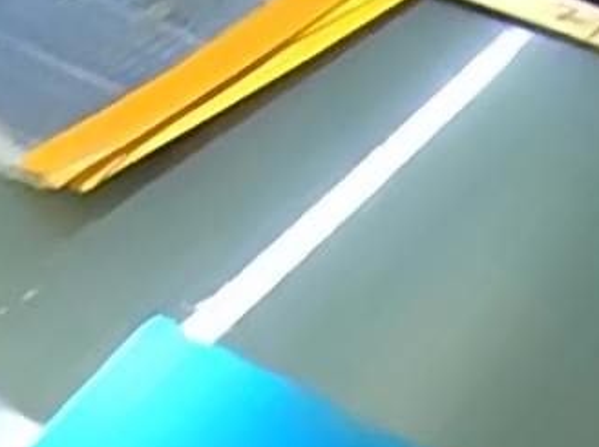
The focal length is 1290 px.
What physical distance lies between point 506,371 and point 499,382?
0.037 ft

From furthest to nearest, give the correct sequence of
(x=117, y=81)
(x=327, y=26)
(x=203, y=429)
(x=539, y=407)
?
(x=539, y=407)
(x=327, y=26)
(x=117, y=81)
(x=203, y=429)

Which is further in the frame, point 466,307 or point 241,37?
point 466,307

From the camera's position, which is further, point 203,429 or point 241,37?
point 241,37

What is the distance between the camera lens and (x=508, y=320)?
0.99 meters

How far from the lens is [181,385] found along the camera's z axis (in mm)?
599

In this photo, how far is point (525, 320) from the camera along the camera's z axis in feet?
3.22

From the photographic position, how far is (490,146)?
0.94 meters

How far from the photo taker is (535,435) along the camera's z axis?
1.01m

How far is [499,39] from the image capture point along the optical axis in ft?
2.92

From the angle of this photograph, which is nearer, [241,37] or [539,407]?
[241,37]

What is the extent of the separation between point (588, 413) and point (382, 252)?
0.20 meters

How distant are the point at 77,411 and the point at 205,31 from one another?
329 millimetres

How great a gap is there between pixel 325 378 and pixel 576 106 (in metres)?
0.32

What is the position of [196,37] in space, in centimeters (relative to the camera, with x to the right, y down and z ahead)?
(-6.8, -12.3, 84.8)

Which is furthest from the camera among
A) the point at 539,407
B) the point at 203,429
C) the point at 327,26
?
the point at 539,407

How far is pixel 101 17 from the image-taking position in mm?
854

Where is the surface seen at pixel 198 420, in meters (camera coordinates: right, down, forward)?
(-0.045, 0.088, 0.592)

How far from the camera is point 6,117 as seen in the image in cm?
75.8

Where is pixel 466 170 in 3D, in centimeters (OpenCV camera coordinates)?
(12.4, -3.9, 95.6)

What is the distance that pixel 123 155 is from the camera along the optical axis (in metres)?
0.74

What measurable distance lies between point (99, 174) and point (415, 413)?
428mm

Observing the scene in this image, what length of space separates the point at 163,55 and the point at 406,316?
32.0 cm
